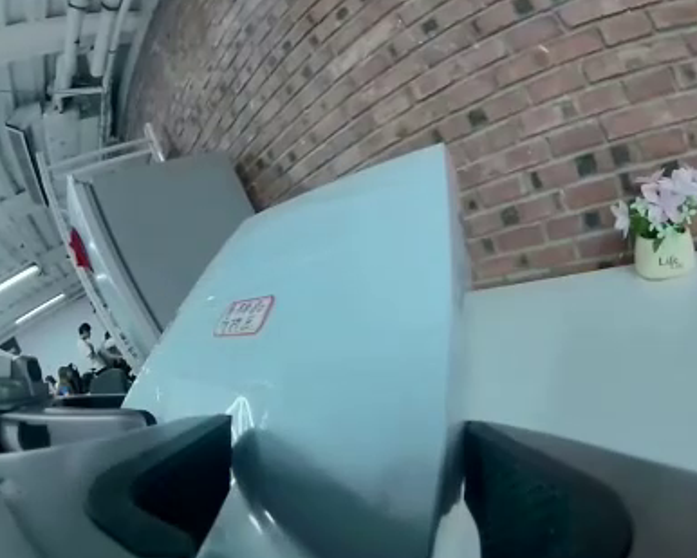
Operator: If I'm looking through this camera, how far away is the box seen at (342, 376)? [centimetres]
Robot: 8.7
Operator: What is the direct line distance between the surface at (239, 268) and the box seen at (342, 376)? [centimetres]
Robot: 9.8
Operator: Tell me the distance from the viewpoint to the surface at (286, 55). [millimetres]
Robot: 689
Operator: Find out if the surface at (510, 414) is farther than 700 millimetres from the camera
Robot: Nope.
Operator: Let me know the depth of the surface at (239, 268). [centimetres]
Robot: 15.3
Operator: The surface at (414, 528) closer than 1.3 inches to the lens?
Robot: Nope.
